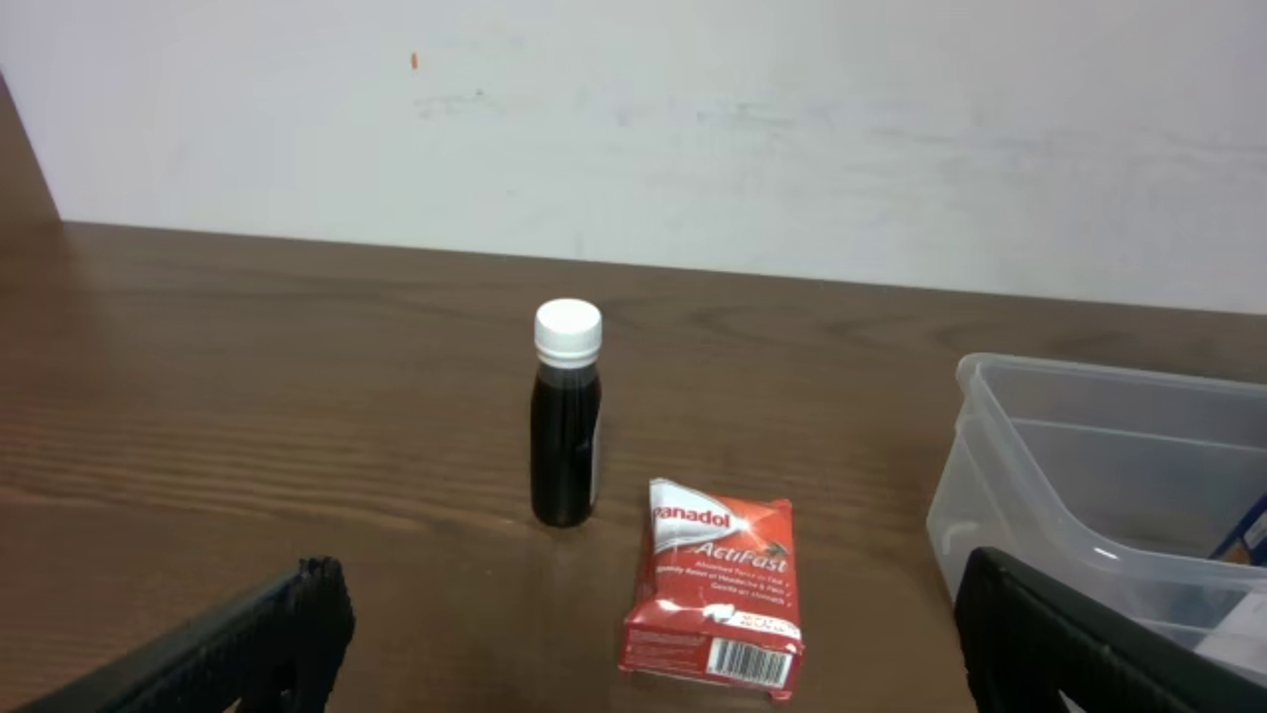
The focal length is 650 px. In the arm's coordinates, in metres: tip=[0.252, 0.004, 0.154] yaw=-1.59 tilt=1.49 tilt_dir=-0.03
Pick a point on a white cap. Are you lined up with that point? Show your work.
White cap: pixel (569, 317)
Going straight down, the gripper lands: below the image
Offset right in the image ≈ -0.025 m
Offset up in the image ≈ 0.186 m
Image right, in the arm's axes = (cos(yaw), sin(yaw)) = (cos(-1.59), sin(-1.59)) = (-0.019, -1.000)
Image up, in the arm's axes = (-sin(yaw), cos(yaw)) = (1.000, -0.019)
Move = offset right × image right + offset up × image up = -0.025 × (-0.019, -1.000) + 0.186 × (1.000, -0.019) = (0.186, 0.021) m
Goal = tip + move = (0.252, 0.004) + (0.186, 0.021) = (0.438, 0.025) m
Length of the move = √(0.186² + 0.021²) = 0.187 m
Lined up (within 0.02 m)? 0.187 ≥ 0.02, so no
